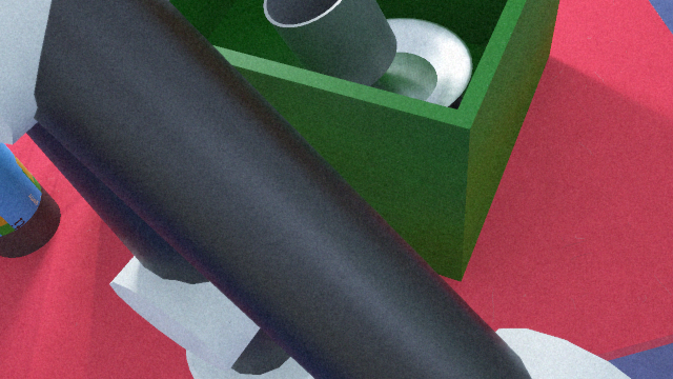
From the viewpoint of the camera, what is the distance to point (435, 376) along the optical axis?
27.6 centimetres

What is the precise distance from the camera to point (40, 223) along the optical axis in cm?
67.4

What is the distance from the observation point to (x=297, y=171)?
0.28 m

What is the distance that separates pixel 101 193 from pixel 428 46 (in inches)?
16.39

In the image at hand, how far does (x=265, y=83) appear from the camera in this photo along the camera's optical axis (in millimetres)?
486

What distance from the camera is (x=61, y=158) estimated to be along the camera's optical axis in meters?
0.33

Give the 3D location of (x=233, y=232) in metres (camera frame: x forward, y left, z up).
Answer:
(0.265, 0.040, -0.017)

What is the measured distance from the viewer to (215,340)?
16.38 inches

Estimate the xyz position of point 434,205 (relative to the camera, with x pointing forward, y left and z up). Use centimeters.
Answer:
(52.0, -7.6, -1.3)

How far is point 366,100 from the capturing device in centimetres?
45.1

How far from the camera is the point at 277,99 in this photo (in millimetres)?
496

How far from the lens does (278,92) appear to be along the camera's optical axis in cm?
48.8

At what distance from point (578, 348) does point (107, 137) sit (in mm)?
225

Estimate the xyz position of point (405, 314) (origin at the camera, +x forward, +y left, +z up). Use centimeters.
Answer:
(27.7, -2.9, -5.2)

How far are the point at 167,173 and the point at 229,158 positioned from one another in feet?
0.08
